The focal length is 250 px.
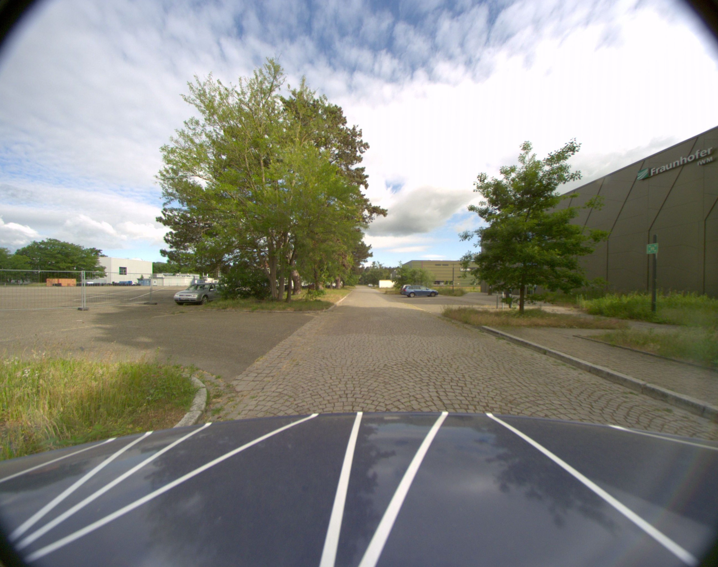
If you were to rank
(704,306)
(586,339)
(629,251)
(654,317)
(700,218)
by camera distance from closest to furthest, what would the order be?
(586,339) < (654,317) < (704,306) < (700,218) < (629,251)

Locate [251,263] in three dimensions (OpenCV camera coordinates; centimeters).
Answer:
(-804, -172, 1866)

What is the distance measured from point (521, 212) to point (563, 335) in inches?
212

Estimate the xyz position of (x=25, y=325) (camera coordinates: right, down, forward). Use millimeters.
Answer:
(-12263, 1425, 9217)

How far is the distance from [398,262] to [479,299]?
19534 mm

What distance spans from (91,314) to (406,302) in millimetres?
21201

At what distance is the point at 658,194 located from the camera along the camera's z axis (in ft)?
53.5

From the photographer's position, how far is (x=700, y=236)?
562 inches

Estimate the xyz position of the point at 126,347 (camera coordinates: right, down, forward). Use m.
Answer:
(-5.92, 1.55, 6.37)

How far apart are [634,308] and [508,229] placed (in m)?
7.95

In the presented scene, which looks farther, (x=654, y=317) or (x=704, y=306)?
(x=704, y=306)

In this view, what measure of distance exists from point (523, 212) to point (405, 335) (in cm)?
758

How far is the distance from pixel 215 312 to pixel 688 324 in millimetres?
20323

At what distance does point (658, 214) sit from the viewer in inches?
641

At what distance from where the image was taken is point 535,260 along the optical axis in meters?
8.68

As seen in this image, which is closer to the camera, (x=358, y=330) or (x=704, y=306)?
(x=358, y=330)

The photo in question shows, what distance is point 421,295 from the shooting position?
3140 centimetres

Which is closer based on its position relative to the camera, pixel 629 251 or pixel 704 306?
pixel 704 306

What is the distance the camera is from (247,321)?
35.7ft

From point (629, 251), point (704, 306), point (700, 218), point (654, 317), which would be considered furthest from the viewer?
point (629, 251)

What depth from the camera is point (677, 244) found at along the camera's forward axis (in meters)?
15.3

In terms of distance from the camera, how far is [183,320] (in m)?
11.0

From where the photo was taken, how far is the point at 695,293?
47.4 ft
